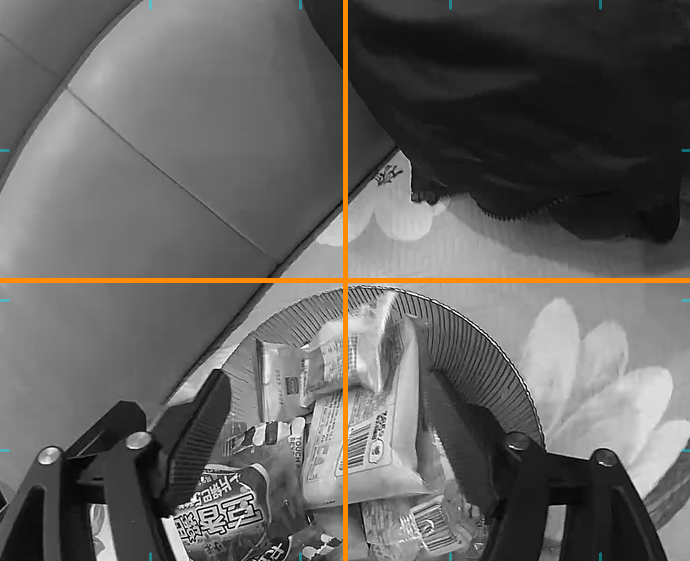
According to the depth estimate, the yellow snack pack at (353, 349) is 19 centimetres from the camera.
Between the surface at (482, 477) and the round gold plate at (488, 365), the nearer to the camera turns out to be the surface at (482, 477).
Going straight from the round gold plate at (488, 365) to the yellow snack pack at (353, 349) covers 8 centimetres.
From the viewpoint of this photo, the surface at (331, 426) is 19 centimetres away.
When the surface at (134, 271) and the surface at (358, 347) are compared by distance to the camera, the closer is the surface at (358, 347).
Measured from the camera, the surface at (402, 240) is 32 centimetres away.
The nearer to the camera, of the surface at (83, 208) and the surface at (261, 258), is the surface at (83, 208).
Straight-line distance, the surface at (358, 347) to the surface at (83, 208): 28 centimetres.
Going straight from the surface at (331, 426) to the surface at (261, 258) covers 22 centimetres.
